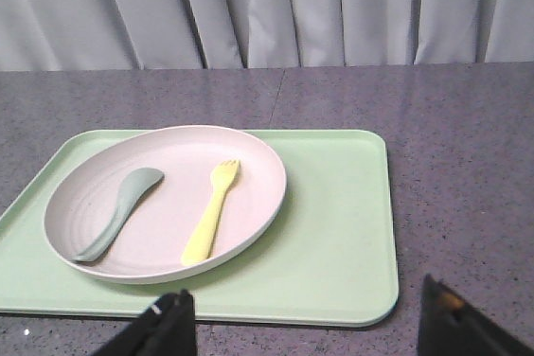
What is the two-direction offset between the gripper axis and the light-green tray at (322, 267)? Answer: right by 1.8 cm and down by 12.4 cm
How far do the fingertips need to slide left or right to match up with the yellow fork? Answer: left by 9.1 cm
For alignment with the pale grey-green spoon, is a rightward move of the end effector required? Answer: no
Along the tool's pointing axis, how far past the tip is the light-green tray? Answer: approx. 24.9 cm
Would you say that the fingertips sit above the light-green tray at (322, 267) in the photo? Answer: no
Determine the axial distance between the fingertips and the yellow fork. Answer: approx. 27.4 cm
